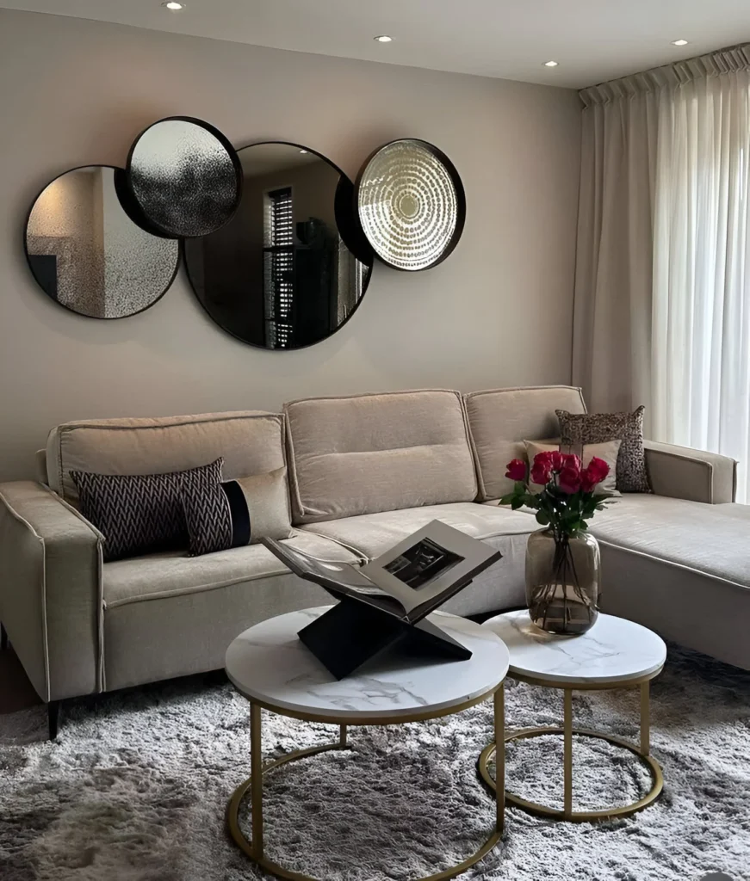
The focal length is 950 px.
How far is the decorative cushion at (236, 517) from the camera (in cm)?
320.1
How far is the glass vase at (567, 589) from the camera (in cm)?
245.5
